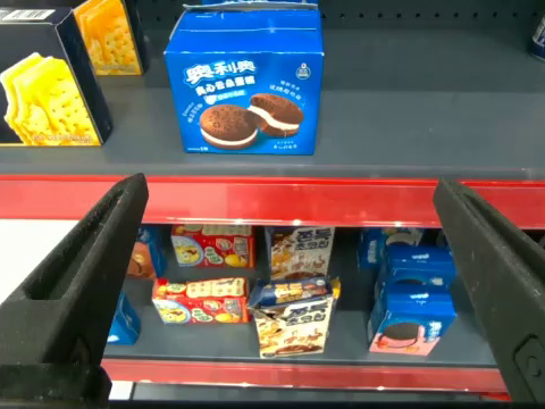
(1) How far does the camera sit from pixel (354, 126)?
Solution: Approx. 13 in
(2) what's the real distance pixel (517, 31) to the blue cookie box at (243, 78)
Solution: Approx. 16 in
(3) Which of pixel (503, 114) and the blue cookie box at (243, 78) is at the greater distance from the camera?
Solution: Pixel (503, 114)
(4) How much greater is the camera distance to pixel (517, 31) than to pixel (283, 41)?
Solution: Approx. 9 in
